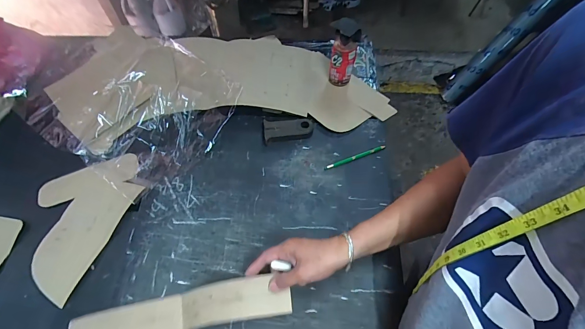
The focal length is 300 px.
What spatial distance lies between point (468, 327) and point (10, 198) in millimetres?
863

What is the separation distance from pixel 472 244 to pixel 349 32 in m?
2.22

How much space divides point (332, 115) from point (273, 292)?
16.18 inches

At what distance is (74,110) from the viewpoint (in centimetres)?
78.7

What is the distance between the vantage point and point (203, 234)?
579mm

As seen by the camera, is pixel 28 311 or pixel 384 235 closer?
pixel 384 235

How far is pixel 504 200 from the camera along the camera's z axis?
24.6 centimetres

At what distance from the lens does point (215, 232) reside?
58.0cm

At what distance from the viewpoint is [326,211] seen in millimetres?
594

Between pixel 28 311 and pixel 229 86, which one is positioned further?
pixel 229 86

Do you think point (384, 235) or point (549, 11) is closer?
point (384, 235)

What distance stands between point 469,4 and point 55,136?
2.71 metres

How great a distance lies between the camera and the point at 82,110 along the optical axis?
77.9cm

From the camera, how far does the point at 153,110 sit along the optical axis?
2.218 feet

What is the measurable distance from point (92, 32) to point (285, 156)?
2301 millimetres

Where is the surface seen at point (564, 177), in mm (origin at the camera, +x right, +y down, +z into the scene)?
(185, 9, 206)

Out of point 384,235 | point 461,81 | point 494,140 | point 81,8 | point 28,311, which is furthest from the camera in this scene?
point 81,8

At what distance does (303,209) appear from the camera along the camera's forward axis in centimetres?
59.8

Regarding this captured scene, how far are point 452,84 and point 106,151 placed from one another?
1.88 metres

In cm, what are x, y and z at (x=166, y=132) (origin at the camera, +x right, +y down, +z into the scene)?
(-28.0, -7.1, 67.3)

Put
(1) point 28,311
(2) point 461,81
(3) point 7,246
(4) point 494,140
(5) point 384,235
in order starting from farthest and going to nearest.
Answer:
1. (2) point 461,81
2. (3) point 7,246
3. (1) point 28,311
4. (5) point 384,235
5. (4) point 494,140

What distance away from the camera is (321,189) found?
0.62 m

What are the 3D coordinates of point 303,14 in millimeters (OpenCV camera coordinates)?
(71, -993, 2001)
